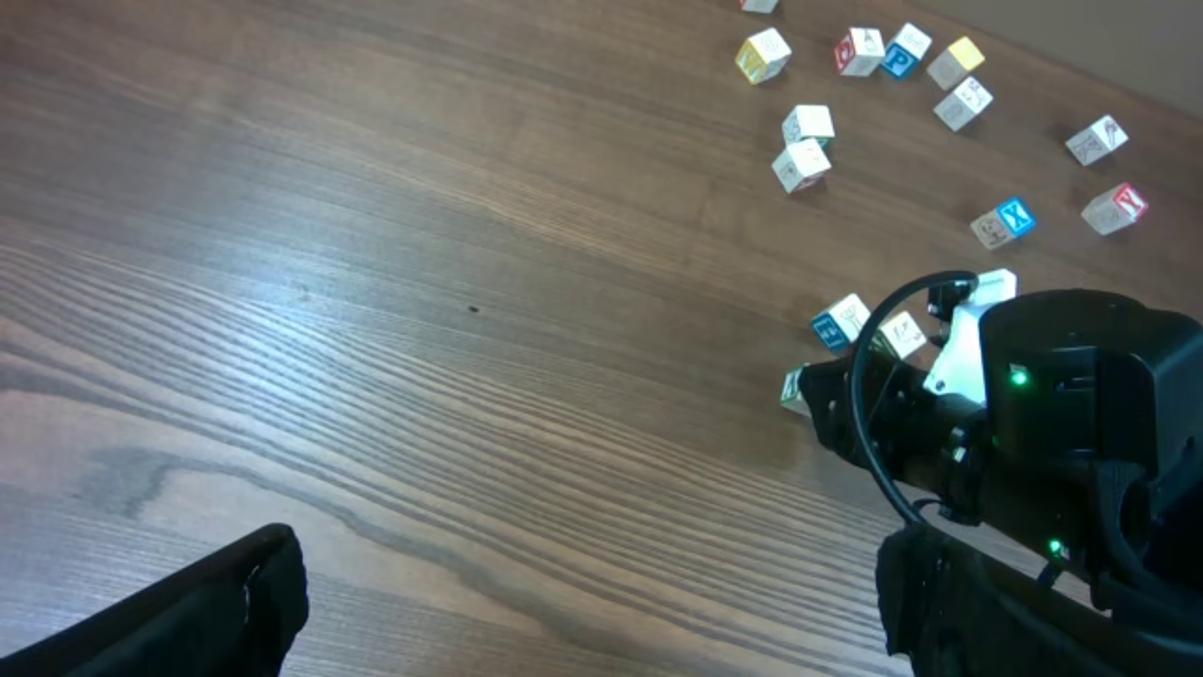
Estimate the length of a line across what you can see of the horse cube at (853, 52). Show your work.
Physical size ≈ 4.2 cm
Edges: (835, 52), (884, 52)
Size in the image = 884 - 835 = 49 px
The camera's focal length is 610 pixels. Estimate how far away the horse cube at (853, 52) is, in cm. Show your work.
Depth = focal length × physical size / size in the image = 610 × 4.2 / 49 = 52.3 cm
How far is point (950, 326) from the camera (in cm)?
35.6
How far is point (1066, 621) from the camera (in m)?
0.064
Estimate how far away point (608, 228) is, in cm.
48.2
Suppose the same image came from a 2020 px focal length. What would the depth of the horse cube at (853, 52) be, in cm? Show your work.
Depth = focal length × physical size / size in the image = 2020 × 4.2 / 49 = 173.1 cm
